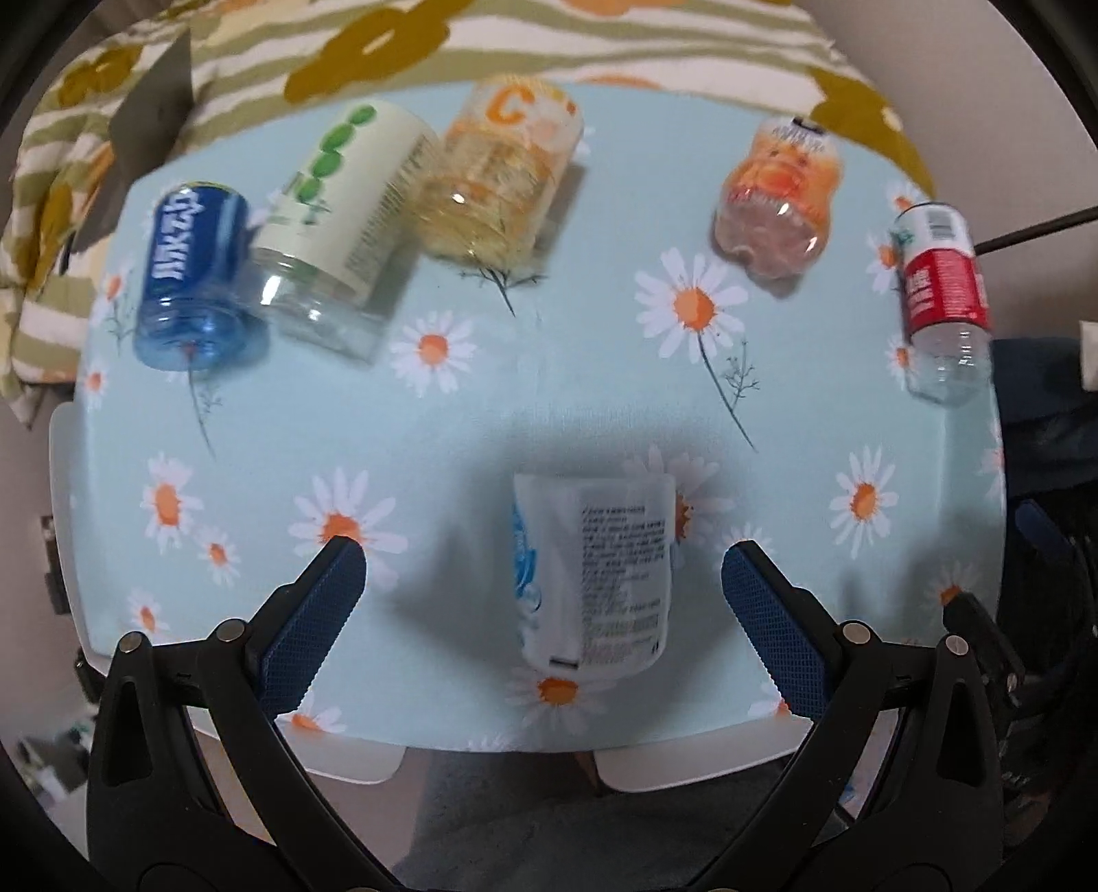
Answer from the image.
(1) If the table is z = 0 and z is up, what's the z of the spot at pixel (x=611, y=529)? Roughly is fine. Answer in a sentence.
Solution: It's 6 cm up.
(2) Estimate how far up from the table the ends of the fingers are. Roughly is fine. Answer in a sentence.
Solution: The tips are 6 cm up.
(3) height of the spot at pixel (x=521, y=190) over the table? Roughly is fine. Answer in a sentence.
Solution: Its height is 5 cm.
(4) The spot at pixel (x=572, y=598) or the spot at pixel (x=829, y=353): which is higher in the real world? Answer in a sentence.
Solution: It's the spot at pixel (x=572, y=598).
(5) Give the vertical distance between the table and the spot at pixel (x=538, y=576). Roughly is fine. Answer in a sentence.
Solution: Its height is 5 cm.
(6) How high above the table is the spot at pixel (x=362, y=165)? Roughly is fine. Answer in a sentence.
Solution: Its height is 6 cm.
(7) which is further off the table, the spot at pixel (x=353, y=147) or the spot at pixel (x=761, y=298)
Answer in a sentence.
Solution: It's the spot at pixel (x=353, y=147).
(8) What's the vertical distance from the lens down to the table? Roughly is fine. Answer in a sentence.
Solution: The camera is at 19 cm.
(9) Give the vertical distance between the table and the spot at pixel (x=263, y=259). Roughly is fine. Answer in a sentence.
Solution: Its height is 6 cm.
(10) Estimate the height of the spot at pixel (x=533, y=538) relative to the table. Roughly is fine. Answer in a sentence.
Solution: It's 5 cm up.
